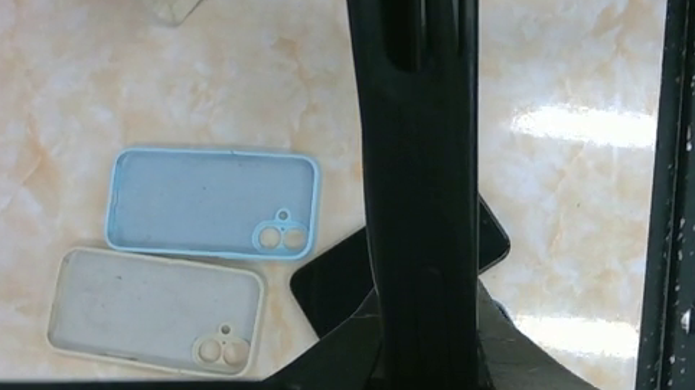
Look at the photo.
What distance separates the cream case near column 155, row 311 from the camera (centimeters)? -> 39.7 cm
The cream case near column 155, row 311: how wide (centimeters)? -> 7.7 cm
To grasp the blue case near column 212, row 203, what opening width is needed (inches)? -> 3.0 in
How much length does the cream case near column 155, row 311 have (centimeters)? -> 15.3 cm
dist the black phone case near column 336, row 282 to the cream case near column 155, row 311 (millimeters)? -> 132 mm
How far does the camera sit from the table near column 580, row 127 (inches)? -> 15.9 in
